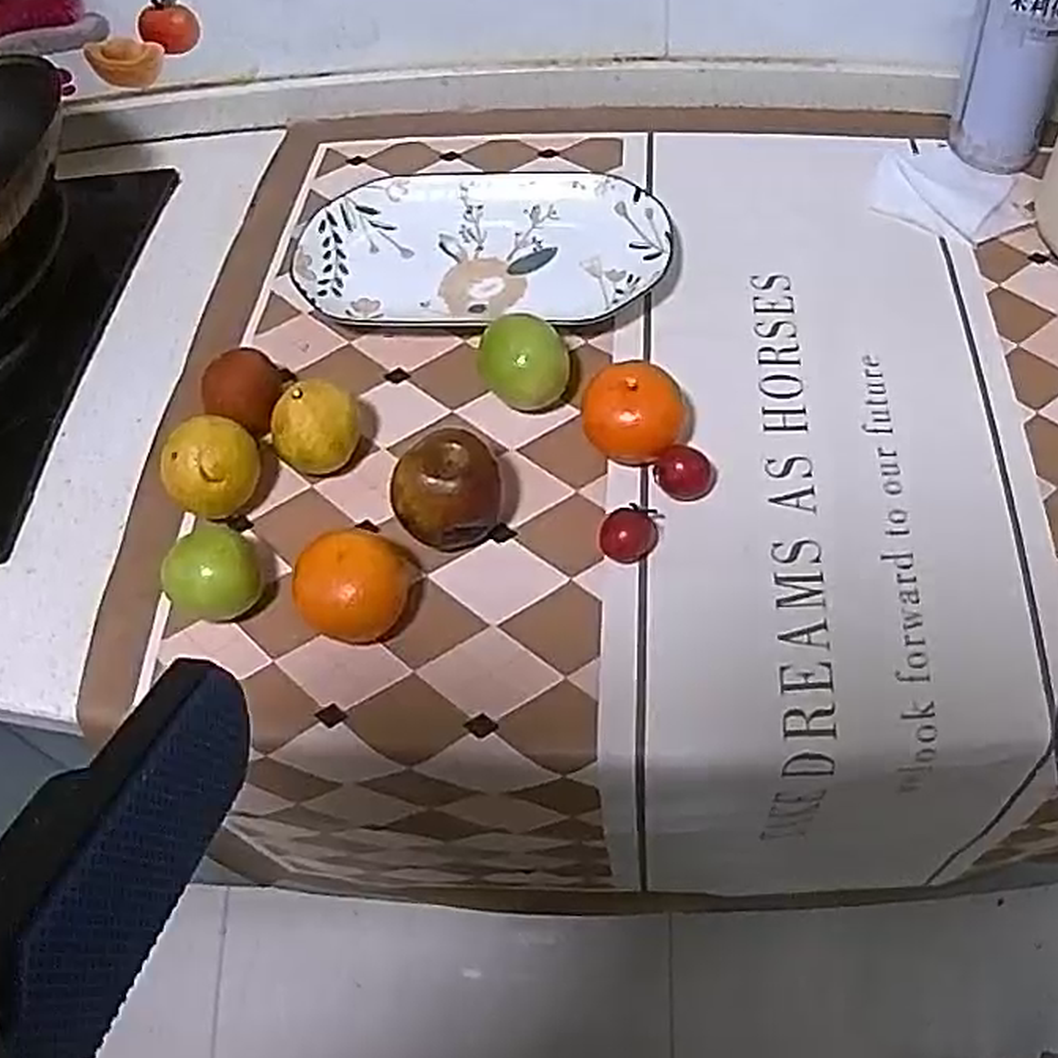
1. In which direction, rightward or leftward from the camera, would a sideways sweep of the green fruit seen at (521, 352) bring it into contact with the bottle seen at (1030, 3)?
rightward
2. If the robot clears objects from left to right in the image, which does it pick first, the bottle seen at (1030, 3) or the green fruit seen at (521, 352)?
the green fruit
